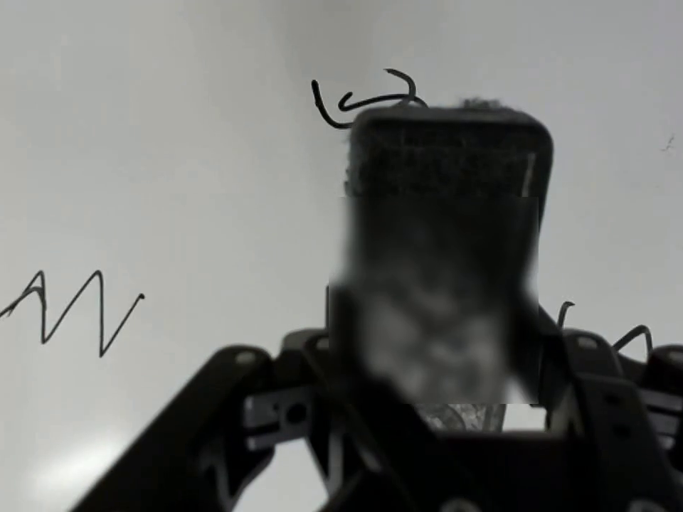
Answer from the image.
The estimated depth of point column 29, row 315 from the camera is 36.5 cm.
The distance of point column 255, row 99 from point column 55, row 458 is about 28.5 cm.
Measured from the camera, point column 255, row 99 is 36.7 cm away.
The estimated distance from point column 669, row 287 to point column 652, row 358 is 23.8 cm.
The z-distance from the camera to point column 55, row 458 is 35.4 cm.
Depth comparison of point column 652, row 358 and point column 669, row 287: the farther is point column 669, row 287.
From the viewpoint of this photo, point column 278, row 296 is 35.4 cm away.
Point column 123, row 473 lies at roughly 8.4 cm from the camera.
